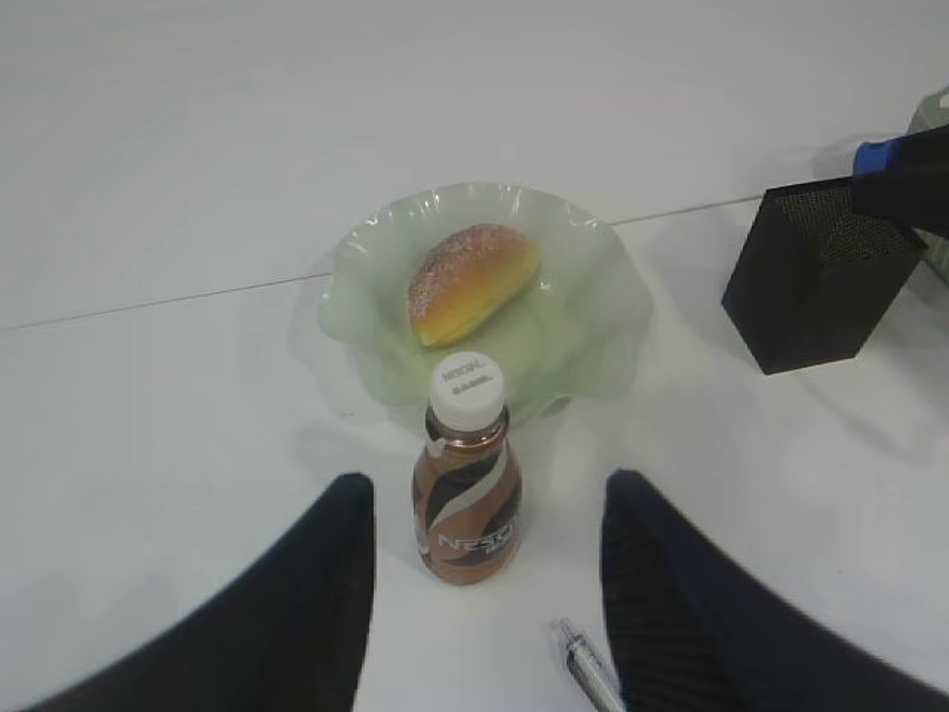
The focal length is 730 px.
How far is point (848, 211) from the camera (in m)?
0.46
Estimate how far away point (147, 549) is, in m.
0.43
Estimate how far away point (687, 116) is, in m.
0.70
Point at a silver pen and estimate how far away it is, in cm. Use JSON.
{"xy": [595, 678], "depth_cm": 37.6}
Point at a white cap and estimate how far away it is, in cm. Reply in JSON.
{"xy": [466, 399], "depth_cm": 29.8}
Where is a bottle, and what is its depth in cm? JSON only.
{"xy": [466, 481], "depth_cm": 33.4}
